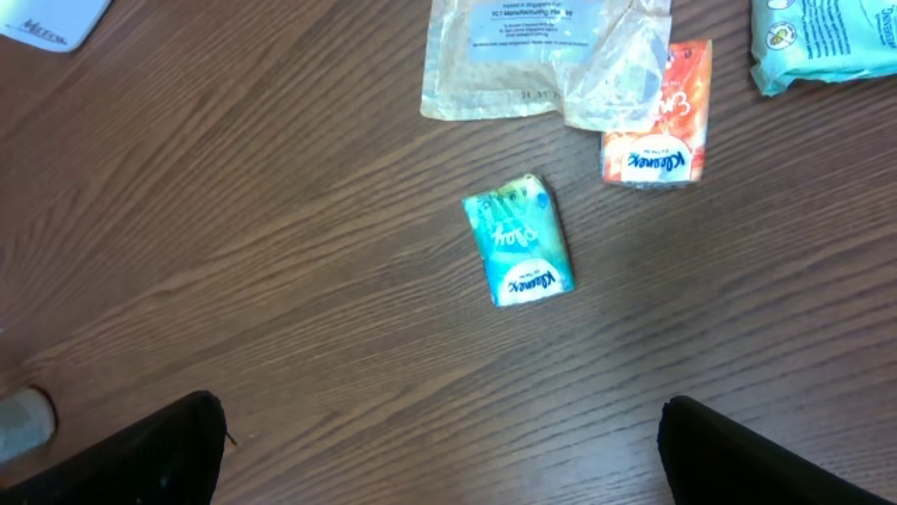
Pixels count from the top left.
| fingertips to the teal tissue pack at (512,215) along approach axis | 18.3 centimeters |
| the teal tissue pack at (512,215) sideways correction | right by 3.9 centimeters |
| the plastic bag at (527,58) forward distance from tips along the tool axis | 21.0 centimeters |
| end effector line-up move for the plastic bag at (527,58) | right by 4.6 centimeters, up by 6.3 centimeters |
